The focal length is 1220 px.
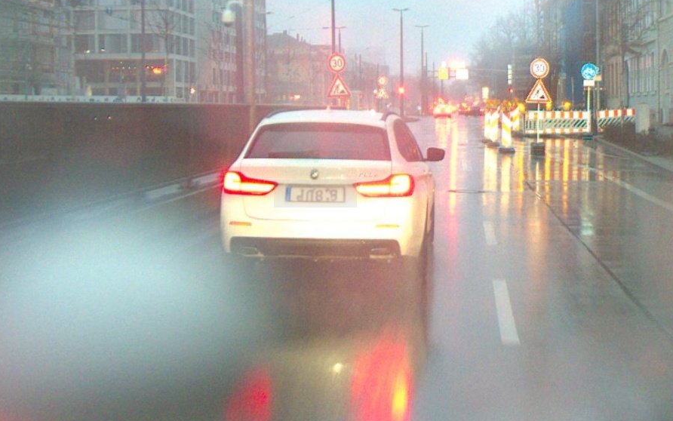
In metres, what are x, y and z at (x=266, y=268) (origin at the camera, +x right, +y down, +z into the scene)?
(-0.54, 0.43, 9.67)

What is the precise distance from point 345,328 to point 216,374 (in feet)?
3.48

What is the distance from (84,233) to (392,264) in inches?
99.4

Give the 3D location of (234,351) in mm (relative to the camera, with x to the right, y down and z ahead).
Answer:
(-781, 1036, 9690)

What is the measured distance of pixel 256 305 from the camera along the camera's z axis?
9.72m

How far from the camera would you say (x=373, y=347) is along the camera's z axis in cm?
961

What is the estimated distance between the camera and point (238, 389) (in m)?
9.70

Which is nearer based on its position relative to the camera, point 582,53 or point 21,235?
point 21,235

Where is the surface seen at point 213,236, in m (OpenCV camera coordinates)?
(-0.96, 0.19, 9.74)

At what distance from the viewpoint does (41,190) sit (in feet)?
32.1

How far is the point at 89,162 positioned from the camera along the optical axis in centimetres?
1102

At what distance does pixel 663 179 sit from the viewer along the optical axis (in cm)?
4754

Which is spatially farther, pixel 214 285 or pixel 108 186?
pixel 108 186

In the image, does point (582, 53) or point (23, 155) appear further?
point (582, 53)

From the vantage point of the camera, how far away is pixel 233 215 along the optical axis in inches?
384

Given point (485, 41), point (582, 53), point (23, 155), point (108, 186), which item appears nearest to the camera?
point (23, 155)

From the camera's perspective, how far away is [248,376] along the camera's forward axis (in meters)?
9.66

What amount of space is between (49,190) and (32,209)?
0.46 m

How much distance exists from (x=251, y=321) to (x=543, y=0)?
40241 millimetres

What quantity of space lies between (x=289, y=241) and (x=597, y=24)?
40.2 metres

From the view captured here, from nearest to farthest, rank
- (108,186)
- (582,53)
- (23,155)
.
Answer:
(23,155) < (108,186) < (582,53)

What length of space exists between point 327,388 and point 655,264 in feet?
132

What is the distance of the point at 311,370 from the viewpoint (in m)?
9.62
